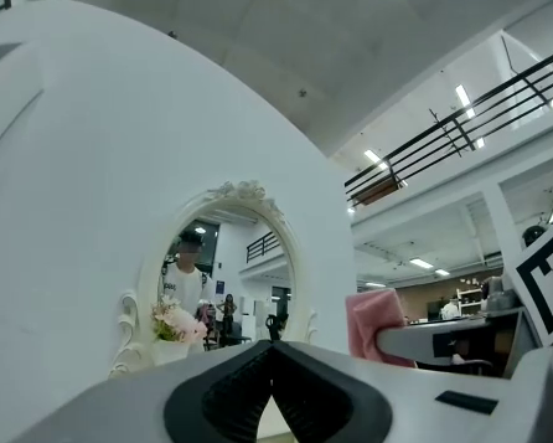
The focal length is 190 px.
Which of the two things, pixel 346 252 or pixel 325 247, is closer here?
pixel 325 247

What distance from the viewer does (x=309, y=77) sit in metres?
3.261

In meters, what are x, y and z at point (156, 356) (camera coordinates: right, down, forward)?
(-0.270, 0.297, 0.306)

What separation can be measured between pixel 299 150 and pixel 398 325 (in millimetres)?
1050

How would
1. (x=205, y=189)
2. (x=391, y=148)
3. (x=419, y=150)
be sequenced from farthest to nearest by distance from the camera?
(x=391, y=148)
(x=419, y=150)
(x=205, y=189)

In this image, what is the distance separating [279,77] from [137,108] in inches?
147.65

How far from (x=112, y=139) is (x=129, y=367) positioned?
2.321 ft

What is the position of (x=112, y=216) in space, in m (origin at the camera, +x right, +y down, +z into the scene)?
(-0.464, -0.029, 0.428)

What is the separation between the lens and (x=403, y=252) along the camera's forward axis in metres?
3.776

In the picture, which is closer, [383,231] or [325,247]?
[325,247]

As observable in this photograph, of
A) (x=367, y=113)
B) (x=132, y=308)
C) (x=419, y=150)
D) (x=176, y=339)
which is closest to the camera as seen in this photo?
(x=176, y=339)

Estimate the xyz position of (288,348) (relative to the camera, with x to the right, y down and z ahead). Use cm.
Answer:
(0.7, 6.9, 8.8)

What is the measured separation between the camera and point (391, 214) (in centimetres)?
258.8

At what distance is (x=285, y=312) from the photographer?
0.646 m

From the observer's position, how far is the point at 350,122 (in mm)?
3561

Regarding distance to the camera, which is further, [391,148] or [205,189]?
[391,148]

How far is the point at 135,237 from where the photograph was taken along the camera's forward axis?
1.457 ft

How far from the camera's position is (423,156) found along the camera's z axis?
2.326 metres

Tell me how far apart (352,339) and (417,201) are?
2779 mm

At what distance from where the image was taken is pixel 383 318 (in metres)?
0.150

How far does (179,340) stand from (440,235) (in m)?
3.977

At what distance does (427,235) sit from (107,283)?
399.4 centimetres

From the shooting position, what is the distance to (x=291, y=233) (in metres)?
0.742
